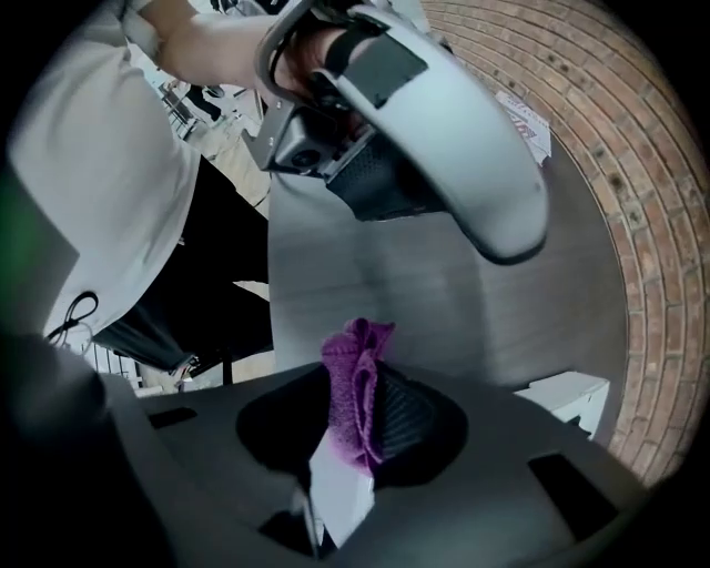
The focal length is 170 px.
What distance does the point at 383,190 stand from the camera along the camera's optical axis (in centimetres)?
10.6

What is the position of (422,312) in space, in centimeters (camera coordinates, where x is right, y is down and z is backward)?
(8.2, 3.7, -18.9)

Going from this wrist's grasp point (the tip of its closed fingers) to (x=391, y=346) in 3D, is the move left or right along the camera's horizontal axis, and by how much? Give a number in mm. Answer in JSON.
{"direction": "right", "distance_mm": 51}

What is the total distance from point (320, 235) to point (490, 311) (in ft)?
0.81

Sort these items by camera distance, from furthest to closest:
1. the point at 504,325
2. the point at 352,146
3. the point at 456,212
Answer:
1. the point at 504,325
2. the point at 352,146
3. the point at 456,212

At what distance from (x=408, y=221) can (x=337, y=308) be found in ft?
0.49

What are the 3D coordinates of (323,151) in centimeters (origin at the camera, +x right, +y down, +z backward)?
(-2.1, -9.0, -9.8)

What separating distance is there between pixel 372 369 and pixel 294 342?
15.6 centimetres

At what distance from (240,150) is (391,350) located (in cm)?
247.9

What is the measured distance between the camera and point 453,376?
6.62 inches

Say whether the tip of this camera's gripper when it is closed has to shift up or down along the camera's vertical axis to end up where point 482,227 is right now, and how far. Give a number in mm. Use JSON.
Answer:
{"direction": "up", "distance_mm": 70}

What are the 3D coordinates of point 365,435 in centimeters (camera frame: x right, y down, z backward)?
(0.5, 6.6, -5.6)

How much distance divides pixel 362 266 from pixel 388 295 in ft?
0.16

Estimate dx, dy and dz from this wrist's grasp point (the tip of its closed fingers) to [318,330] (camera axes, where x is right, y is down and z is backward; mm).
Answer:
(-35, 7, -93)

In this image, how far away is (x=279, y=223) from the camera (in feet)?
0.78

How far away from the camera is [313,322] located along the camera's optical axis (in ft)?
0.66

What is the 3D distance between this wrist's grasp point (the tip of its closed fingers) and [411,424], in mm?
67

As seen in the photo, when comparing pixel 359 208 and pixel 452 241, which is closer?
pixel 359 208

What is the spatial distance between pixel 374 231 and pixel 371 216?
0.312 feet

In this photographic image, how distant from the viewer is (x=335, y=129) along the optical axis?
9.4 cm

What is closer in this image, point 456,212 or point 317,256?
point 456,212

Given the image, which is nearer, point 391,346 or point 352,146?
point 352,146

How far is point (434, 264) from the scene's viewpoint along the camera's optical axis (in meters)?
0.20

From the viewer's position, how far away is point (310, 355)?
194 mm

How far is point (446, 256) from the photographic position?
19.7 cm

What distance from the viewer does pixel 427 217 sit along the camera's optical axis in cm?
21.0

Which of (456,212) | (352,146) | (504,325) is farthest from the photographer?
(504,325)
